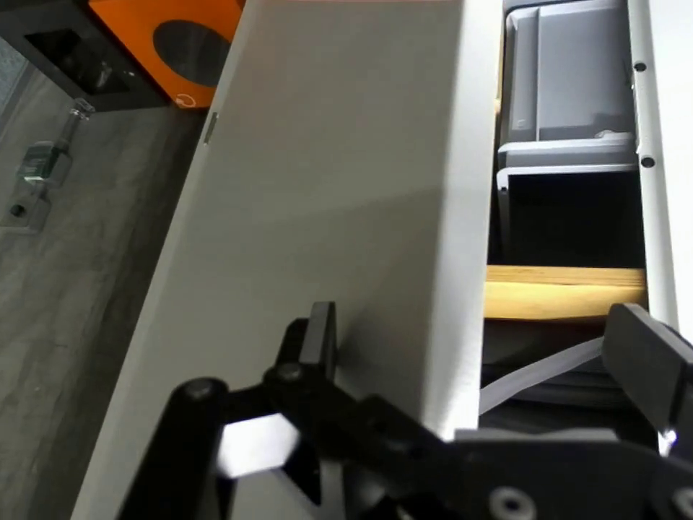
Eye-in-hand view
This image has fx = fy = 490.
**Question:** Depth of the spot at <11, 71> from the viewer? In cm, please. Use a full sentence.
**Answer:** The distance between the lens and the spot at <11, 71> is 155.9 cm.

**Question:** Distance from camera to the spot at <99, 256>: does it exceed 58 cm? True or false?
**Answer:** true

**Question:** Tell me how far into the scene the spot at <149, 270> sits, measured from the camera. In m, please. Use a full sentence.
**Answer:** The estimated depth of the spot at <149, 270> from the camera is 1.137 m.

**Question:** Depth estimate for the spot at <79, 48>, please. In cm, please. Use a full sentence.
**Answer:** In this image, the depth of the spot at <79, 48> is roughly 125.9 cm.

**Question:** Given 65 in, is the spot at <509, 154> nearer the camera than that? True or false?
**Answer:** true

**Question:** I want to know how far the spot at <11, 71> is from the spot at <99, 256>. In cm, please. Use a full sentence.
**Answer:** The distance from the spot at <11, 71> to the spot at <99, 256> is 80.5 cm.

